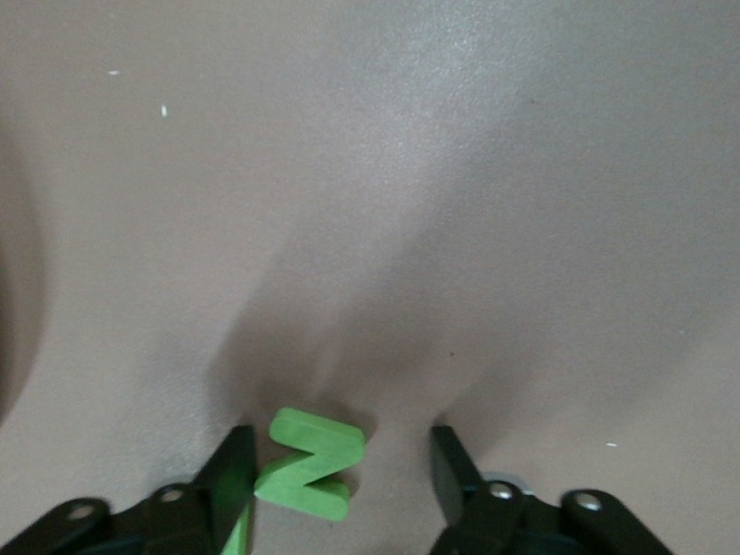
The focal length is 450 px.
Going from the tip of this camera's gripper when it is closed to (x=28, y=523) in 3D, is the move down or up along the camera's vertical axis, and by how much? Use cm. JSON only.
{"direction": "down", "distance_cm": 2.7}

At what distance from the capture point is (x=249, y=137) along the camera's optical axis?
14.5 cm

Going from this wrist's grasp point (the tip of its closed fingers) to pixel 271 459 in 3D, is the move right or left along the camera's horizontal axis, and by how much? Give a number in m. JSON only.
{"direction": "left", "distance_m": 0.024}

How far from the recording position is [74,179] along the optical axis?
14.8 centimetres

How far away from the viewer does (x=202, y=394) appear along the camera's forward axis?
152 millimetres

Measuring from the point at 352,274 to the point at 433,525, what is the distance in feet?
0.298

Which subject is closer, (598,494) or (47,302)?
(598,494)

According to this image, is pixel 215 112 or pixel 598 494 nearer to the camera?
pixel 598 494

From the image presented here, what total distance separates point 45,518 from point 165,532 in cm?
3.3

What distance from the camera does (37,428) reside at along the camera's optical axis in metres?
0.155

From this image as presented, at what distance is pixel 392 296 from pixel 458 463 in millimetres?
54

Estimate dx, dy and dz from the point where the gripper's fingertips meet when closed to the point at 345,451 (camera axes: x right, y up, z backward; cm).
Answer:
(0.2, 0.4, 2.0)

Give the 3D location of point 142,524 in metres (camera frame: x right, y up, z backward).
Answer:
(-0.052, -0.056, -0.101)

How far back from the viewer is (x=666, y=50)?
13.9 cm

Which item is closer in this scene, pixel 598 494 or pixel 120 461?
pixel 598 494

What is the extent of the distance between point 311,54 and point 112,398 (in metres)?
0.133

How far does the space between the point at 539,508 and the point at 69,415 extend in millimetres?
153

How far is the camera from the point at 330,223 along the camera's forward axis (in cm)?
14.6

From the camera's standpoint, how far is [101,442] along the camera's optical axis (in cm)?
15.4

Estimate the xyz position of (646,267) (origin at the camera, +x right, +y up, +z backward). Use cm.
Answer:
(8.9, 0.4, -14.4)

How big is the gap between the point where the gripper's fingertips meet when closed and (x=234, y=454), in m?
0.042

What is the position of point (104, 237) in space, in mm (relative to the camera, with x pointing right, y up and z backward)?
(-90, 14, -149)

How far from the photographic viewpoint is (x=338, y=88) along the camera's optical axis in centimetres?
14.3

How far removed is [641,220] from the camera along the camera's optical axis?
0.143 metres

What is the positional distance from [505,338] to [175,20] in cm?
14.9
